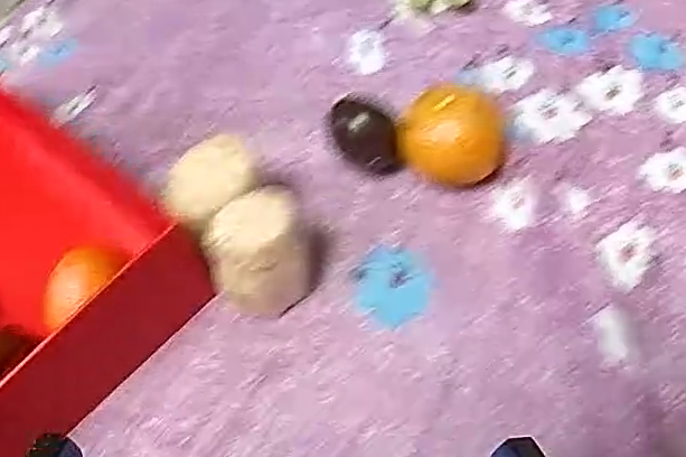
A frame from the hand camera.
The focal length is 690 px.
> Width across the orange seen at (451, 133), please. Give it in inches.
1.3 inches
